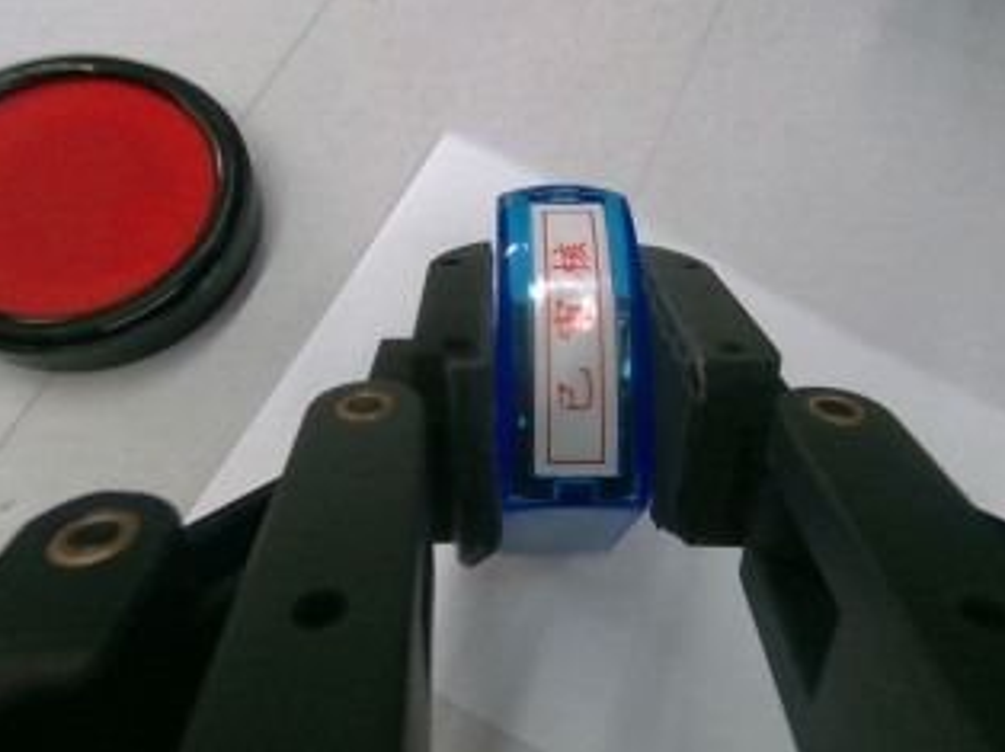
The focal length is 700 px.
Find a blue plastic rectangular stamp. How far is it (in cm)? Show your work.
Pixel: (574, 385)
Opposite edges: (496, 371), (646, 367)
Size in the image = √((646 − 496)² + (371 − 367)²) = 150 px
Real size ≈ 1.9 cm
Distance from the camera = focal length × real size ÷ size in the image = 700 × 1.9 ÷ 150 = 8.9 cm
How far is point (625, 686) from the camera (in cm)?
12.7
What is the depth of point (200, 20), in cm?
17.0
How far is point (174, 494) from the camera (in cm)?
13.1
